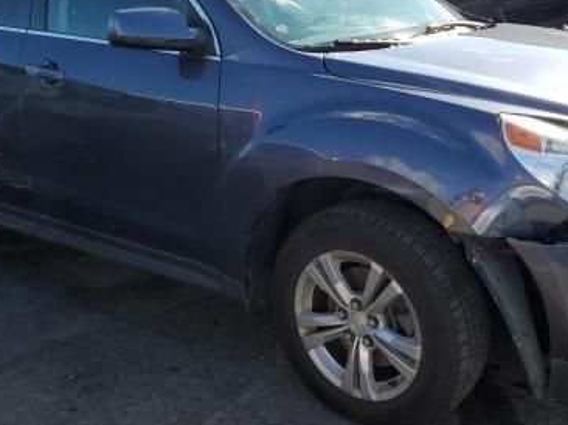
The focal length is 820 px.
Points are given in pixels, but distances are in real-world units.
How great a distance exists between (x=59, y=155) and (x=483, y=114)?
1.98 meters

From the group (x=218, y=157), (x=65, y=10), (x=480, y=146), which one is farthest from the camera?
(x=65, y=10)

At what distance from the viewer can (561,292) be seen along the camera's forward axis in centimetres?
243

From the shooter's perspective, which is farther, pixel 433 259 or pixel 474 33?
pixel 474 33

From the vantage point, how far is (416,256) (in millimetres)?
2614

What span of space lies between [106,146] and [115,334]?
0.88 m

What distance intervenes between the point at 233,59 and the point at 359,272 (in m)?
0.91

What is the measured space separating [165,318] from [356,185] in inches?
57.4

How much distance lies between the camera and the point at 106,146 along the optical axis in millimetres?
3451

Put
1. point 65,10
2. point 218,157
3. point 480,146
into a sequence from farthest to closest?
point 65,10 > point 218,157 > point 480,146

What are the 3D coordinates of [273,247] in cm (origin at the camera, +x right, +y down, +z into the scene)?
(-4, 13, 316)

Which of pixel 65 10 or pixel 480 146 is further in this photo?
pixel 65 10

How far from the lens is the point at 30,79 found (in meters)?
3.71

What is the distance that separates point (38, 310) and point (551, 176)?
2.62 m

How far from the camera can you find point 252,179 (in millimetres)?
3005

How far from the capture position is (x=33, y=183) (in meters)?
3.87

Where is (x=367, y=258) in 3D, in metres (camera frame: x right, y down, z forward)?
(0.28, 0.15, 2.75)

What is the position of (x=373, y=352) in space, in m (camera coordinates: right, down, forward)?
(0.31, 0.49, 2.90)

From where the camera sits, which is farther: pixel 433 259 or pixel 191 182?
pixel 191 182

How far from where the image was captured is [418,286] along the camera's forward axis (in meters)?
2.62

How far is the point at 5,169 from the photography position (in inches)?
157

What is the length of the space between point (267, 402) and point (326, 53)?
132 centimetres

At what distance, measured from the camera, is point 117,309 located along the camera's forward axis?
4.02 metres
